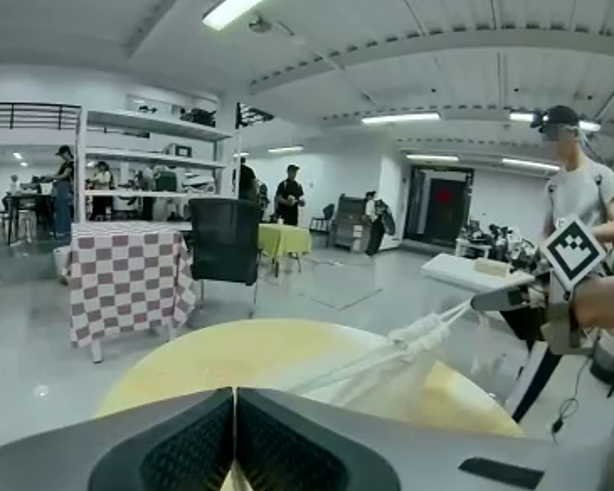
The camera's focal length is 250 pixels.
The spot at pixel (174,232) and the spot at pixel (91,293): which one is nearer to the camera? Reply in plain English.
Should be the spot at pixel (91,293).
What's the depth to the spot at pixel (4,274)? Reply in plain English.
Close to 1.48 m.
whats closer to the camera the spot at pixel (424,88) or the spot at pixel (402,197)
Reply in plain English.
The nearer one is the spot at pixel (424,88).
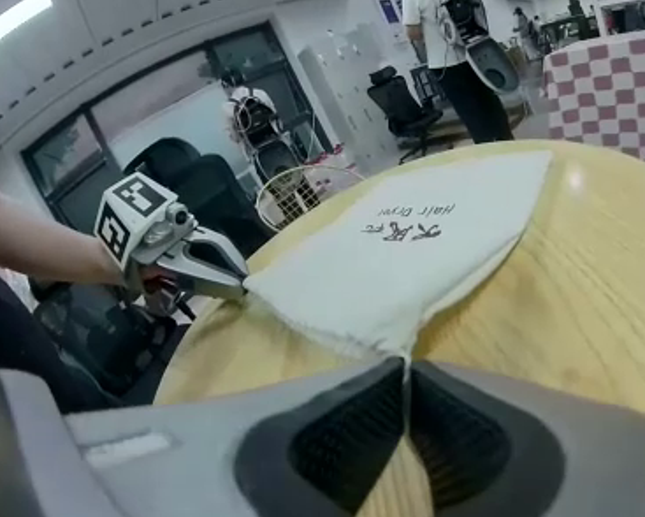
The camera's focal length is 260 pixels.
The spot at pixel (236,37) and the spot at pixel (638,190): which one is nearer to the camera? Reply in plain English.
Should be the spot at pixel (638,190).
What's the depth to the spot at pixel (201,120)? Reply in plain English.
Close to 3.23 m.
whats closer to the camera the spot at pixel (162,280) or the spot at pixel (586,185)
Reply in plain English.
The nearer one is the spot at pixel (586,185).
